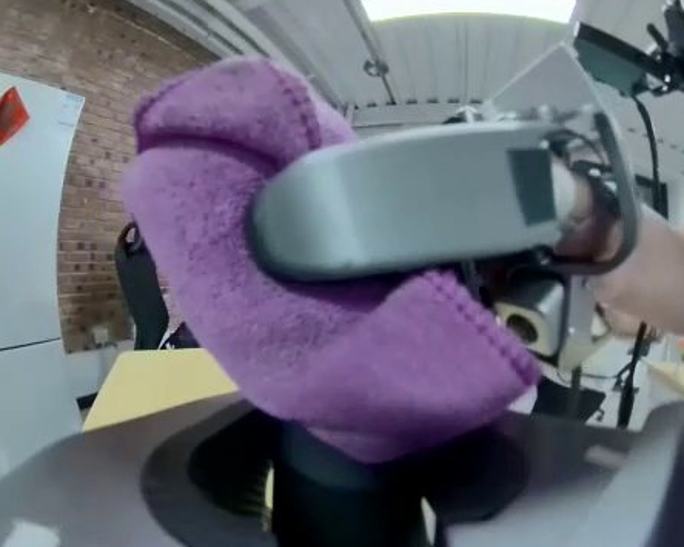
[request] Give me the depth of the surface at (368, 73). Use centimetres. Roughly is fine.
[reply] 141 centimetres
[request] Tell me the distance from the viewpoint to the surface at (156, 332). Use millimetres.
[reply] 886 millimetres
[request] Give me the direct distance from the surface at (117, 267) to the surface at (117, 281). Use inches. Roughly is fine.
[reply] 26 inches
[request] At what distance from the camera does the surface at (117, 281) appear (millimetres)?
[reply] 1070 millimetres
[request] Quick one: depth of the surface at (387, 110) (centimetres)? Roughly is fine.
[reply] 237 centimetres
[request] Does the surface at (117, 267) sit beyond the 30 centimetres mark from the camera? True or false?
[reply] True
